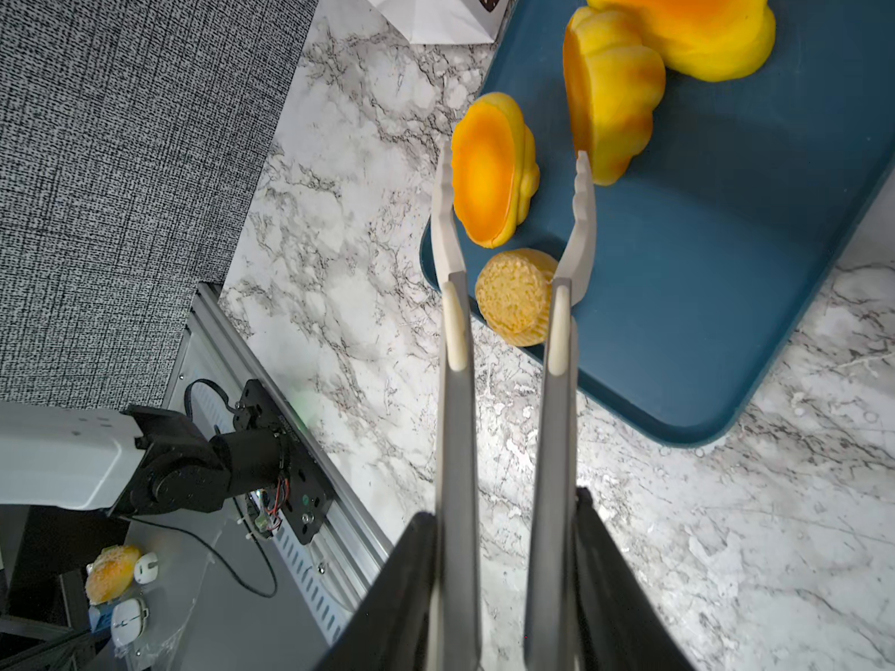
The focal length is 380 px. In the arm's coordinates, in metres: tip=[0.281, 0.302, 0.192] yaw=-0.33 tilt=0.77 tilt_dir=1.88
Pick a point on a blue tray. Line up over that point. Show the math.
Blue tray: at (729, 215)
Spot straight below the gripper: (503, 537)
Offset right in the picture ≈ 0.056 m
Offset up in the picture ≈ 0.126 m
Picture right, in the arm's axes = (cos(yaw), sin(yaw)) = (cos(-0.33), sin(-0.33)) = (0.946, -0.324)
Picture up, in the arm's axes = (-sin(yaw), cos(yaw)) = (0.324, 0.946)
Move = offset right · picture right + offset up · picture up = 0.056 · (0.946, -0.324) + 0.126 · (0.324, 0.946) = (0.094, 0.101) m
Target = tip + move = (0.281, 0.302) + (0.094, 0.101) = (0.375, 0.403) m
Length of the move = √(0.094² + 0.101²) = 0.138 m
Lined up already (within 0.02 m)? 0.138 ≥ 0.02, so no
